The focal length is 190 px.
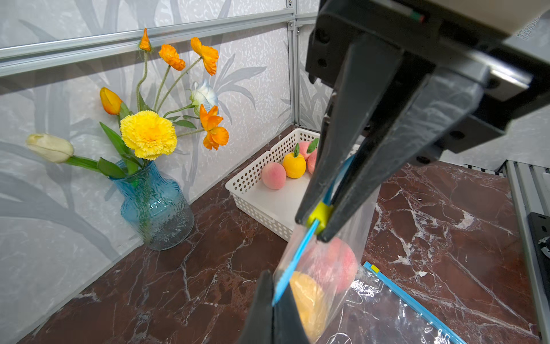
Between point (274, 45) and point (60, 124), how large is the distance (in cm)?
64.7

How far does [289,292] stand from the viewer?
78 mm

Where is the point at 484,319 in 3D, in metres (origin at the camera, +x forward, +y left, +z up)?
(0.309, -0.339, -0.224)

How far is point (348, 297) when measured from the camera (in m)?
0.352

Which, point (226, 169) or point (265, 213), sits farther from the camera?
point (226, 169)

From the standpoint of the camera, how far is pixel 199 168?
609mm

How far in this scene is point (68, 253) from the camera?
0.404 meters

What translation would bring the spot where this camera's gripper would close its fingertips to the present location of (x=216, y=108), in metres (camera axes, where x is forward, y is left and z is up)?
(0.235, 0.098, 0.151)

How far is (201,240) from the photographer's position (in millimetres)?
473

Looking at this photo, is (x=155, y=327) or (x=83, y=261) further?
(x=83, y=261)

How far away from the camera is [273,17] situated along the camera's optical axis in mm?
632

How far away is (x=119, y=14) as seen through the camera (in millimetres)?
367

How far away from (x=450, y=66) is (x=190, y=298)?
46.8 cm

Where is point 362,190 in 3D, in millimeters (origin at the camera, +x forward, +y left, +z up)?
(81, -37, -8)

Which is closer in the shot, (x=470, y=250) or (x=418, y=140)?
(x=418, y=140)

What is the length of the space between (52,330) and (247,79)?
0.730m

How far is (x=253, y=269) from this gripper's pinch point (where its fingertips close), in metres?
0.346

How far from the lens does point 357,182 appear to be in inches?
3.19

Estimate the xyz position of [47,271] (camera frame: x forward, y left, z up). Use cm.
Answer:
(38.4, 45.3, -18.8)

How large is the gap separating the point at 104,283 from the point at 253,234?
1.088ft

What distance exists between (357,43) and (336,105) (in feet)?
0.078

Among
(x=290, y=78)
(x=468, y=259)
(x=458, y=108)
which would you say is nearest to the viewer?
(x=458, y=108)

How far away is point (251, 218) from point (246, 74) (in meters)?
0.451

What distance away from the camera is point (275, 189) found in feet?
1.884

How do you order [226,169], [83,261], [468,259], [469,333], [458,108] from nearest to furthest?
1. [458,108]
2. [469,333]
3. [468,259]
4. [83,261]
5. [226,169]

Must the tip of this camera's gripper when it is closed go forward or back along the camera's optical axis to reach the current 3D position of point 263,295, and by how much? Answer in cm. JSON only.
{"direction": "back", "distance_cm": 1.9}

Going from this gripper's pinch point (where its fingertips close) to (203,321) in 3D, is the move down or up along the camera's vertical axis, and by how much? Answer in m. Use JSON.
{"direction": "down", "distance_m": 0.202}
